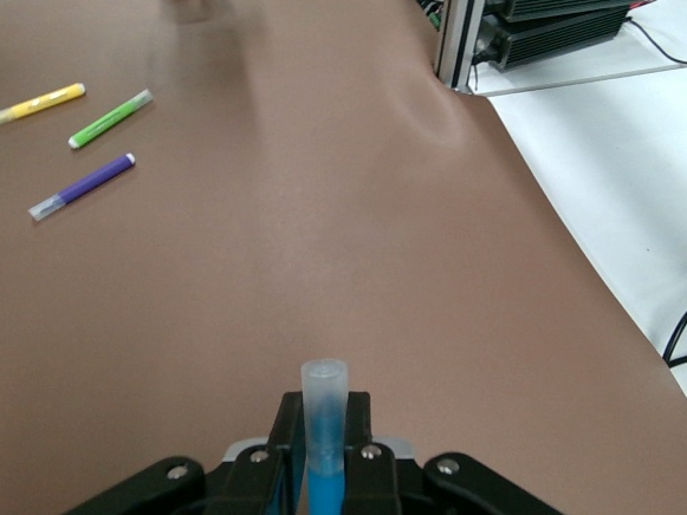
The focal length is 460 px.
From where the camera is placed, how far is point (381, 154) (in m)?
0.583

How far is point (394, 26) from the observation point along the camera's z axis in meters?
0.756

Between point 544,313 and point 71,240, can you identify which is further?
point 71,240

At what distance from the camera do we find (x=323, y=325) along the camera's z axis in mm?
449

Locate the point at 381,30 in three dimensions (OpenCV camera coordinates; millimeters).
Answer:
(63, -378, 750)

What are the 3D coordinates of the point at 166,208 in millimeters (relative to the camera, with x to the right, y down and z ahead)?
(-207, -58, 539)

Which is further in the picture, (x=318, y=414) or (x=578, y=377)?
(x=578, y=377)

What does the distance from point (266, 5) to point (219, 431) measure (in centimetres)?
72.4

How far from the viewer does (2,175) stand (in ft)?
1.886

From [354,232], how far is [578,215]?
0.269 m

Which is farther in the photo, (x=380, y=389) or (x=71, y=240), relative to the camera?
(x=71, y=240)

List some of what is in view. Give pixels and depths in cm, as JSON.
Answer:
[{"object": "blue marker", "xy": [325, 439], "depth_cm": 14.6}]

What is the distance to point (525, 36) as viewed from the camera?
0.660 meters

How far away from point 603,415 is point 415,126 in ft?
1.327

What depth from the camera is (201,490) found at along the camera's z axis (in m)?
0.111

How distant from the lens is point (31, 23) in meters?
0.780

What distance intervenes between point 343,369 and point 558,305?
375 mm

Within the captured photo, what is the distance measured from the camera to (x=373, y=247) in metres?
0.501
